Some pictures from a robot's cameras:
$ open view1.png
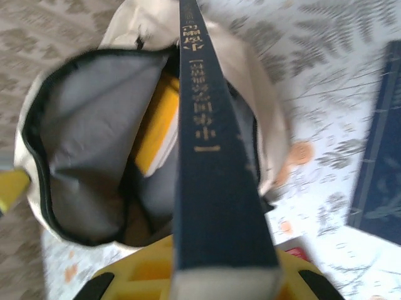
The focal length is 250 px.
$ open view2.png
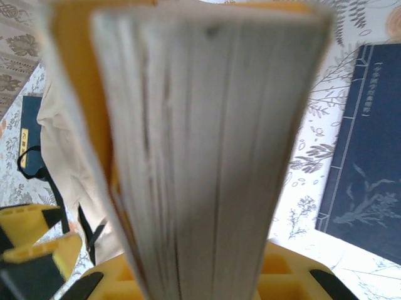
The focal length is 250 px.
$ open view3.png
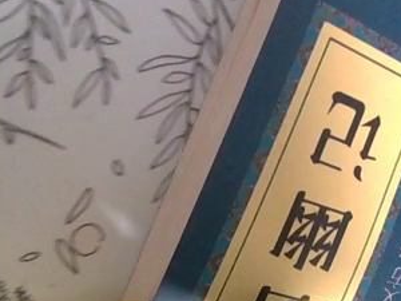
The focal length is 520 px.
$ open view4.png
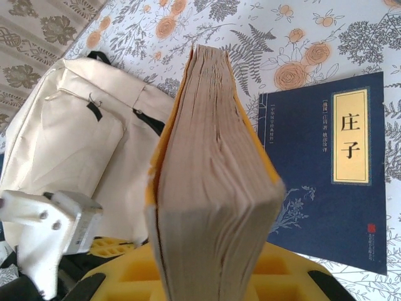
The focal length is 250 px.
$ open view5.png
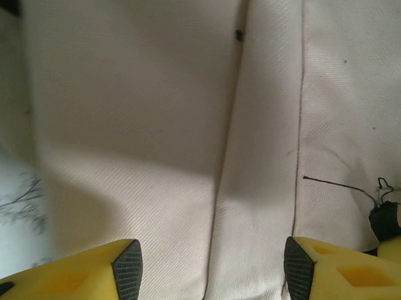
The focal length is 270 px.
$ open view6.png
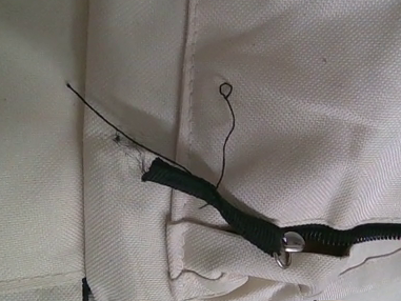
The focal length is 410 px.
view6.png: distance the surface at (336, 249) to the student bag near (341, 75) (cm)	6.5
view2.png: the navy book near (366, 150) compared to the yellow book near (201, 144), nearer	yellow book
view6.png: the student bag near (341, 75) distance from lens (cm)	14.0
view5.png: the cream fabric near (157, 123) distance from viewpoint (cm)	10.3
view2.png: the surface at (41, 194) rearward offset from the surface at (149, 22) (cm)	51.9
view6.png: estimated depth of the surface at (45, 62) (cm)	15.7
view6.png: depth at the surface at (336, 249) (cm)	15.2
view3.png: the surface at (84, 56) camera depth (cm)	8.4
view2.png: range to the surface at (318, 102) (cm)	25.5
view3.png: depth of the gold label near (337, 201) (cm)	9.5
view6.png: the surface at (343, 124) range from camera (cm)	14.1
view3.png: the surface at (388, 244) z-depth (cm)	10.3
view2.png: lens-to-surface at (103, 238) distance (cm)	40.5
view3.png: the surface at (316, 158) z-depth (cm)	9.2
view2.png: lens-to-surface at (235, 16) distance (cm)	4.3
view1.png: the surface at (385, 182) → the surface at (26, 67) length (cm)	74.0
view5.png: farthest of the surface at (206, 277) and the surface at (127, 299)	surface at (206, 277)
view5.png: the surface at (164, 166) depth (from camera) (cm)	10.8
